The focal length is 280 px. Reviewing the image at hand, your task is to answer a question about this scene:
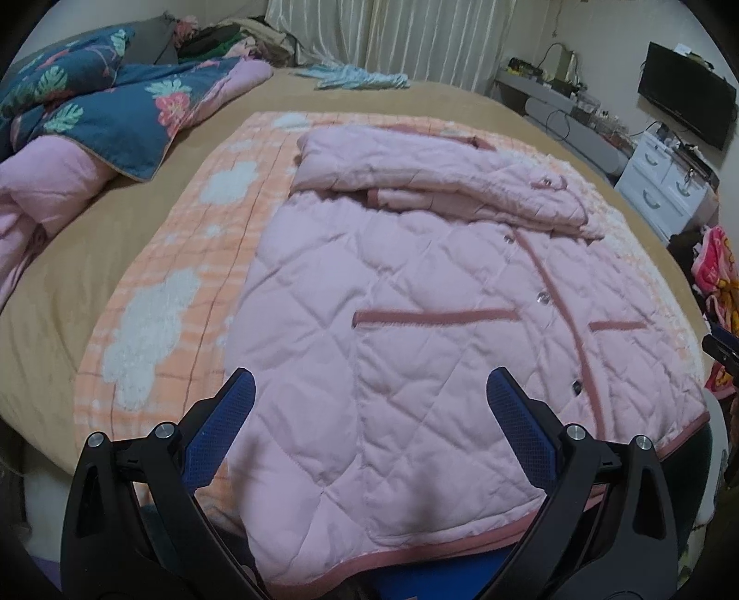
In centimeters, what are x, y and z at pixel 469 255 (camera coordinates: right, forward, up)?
(10.3, 27.6, 4.0)

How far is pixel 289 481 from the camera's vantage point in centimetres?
13.1

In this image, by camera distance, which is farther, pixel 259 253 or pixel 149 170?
pixel 149 170

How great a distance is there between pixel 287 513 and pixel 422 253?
23.8 cm

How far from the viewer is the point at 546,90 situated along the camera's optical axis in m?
1.52

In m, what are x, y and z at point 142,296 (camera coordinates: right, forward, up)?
(-0.236, 0.228, -0.002)

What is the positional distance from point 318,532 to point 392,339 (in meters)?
0.14

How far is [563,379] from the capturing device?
0.20 meters

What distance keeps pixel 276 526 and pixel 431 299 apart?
19.6cm

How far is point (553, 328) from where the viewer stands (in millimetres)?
225

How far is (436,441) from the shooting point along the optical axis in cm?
16.1

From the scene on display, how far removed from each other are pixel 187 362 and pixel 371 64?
112.97 inches

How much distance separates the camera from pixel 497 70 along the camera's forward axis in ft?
6.60

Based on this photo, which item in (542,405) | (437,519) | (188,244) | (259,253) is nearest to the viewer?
(542,405)

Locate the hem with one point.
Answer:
[415,554]

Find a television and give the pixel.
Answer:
[688, 93]

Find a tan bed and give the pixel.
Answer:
(55, 286)

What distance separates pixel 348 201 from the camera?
31.1 cm

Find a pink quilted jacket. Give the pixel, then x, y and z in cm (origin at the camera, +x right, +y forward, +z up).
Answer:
(415, 333), at (3.4, 20.2, -2.8)

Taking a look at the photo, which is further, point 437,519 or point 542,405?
point 437,519

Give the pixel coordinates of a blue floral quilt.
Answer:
(129, 106)

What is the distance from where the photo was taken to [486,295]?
0.24 metres
